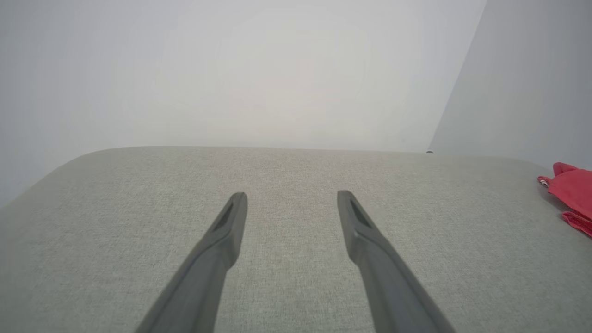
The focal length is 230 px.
| point (158, 286) z-depth | 20.0 centimetres |
| depth to point (280, 53) | 56.9 centimetres |
| point (268, 106) z distance from camera | 63.3 centimetres |
| depth at point (168, 162) | 38.7 centimetres |
| point (118, 60) distance from point (280, 53) | 39.4 centimetres |
| depth at point (93, 253) | 22.3 centimetres |
| point (442, 99) camera range | 68.7 centimetres |
